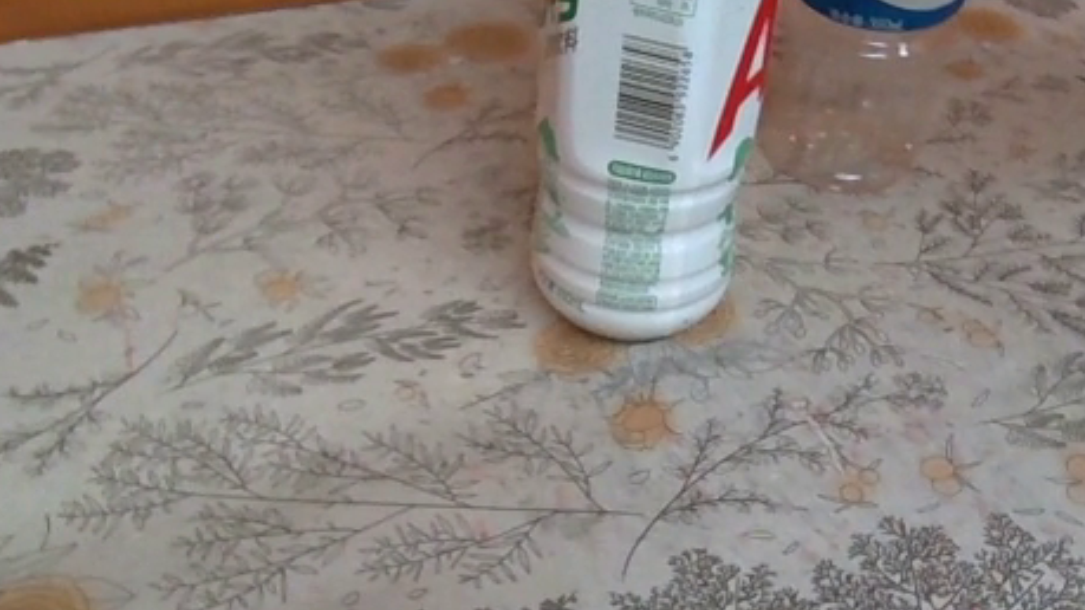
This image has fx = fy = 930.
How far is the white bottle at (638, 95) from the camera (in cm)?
25.7
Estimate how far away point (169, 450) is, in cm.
26.6
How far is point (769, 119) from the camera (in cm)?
38.0
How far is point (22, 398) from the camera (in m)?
0.275
